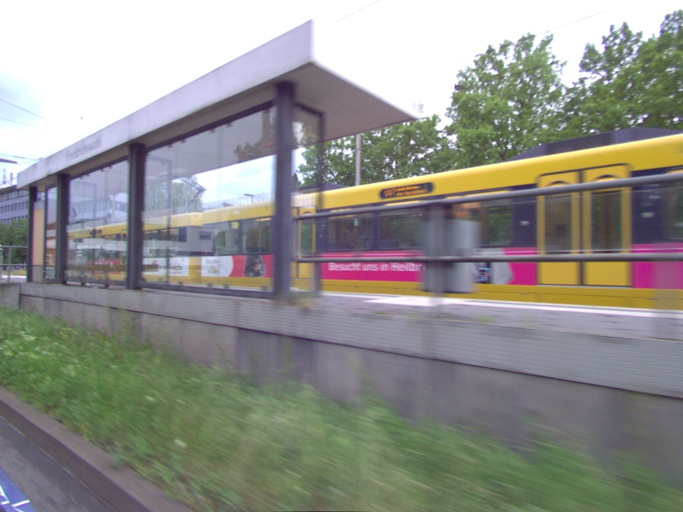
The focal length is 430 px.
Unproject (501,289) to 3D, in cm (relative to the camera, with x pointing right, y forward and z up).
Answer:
(316, 855, -64)

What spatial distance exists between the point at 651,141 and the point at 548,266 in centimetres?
251

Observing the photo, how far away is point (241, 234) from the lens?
17.1 meters

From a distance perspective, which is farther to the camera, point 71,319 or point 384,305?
point 71,319

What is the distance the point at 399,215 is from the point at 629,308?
234 cm

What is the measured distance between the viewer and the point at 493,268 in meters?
8.66

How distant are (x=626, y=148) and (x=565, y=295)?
8.50 ft

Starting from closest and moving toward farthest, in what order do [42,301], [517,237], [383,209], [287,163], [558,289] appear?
1. [383,209]
2. [287,163]
3. [558,289]
4. [517,237]
5. [42,301]

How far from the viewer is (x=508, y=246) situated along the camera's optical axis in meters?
8.49

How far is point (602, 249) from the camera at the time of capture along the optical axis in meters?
2.59

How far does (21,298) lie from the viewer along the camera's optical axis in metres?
10.3

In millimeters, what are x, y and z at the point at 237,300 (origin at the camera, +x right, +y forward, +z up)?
(-1216, 4905, -506)

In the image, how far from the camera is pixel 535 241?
8175 mm

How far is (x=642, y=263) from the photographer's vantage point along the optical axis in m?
7.12

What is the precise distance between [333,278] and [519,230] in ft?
15.9

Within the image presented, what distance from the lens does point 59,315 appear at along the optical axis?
855 centimetres

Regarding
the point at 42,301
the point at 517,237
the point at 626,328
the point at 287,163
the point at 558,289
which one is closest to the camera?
the point at 626,328

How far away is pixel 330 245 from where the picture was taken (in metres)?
11.7

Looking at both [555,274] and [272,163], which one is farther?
[555,274]

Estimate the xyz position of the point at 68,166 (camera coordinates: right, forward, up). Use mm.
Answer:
(-5402, 8197, 1725)

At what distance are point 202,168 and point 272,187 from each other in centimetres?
453

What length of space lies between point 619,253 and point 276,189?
3.05 m
